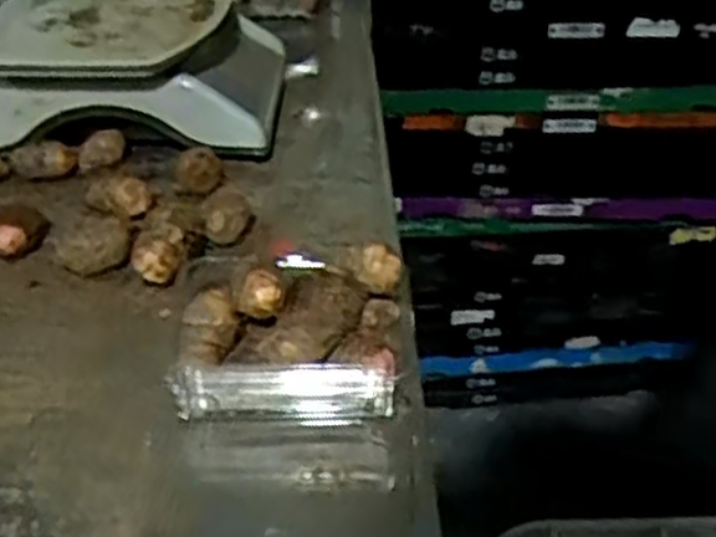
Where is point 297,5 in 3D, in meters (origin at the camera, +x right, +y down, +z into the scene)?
(-0.079, -0.345, 1.230)

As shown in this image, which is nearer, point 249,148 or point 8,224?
point 8,224

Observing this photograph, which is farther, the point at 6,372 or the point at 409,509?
the point at 6,372

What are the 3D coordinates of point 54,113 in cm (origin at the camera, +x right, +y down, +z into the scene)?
(-29.0, -14.8, 89.7)

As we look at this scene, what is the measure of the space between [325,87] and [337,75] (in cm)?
2.7

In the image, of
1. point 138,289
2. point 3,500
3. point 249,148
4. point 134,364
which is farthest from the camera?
point 249,148

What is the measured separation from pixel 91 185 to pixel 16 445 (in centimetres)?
31.3

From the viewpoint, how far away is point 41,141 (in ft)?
2.97

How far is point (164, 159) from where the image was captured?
3.123ft

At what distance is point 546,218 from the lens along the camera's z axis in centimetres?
156.4

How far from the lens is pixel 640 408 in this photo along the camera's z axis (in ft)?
6.12

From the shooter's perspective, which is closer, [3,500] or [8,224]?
[3,500]

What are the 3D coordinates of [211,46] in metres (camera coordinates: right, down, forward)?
(-0.162, -0.246, 1.038)

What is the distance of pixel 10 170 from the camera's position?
90.9 centimetres

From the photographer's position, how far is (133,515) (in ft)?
1.91

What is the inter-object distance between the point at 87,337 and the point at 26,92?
0.957 feet

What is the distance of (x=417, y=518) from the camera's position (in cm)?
60.3

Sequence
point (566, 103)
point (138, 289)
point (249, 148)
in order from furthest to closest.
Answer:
point (566, 103) > point (249, 148) > point (138, 289)

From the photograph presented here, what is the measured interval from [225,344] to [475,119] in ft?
2.79

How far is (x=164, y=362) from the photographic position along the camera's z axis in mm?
679

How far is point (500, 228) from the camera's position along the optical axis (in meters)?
1.55

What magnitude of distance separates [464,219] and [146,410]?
3.111ft

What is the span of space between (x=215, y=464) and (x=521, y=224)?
40.44 inches
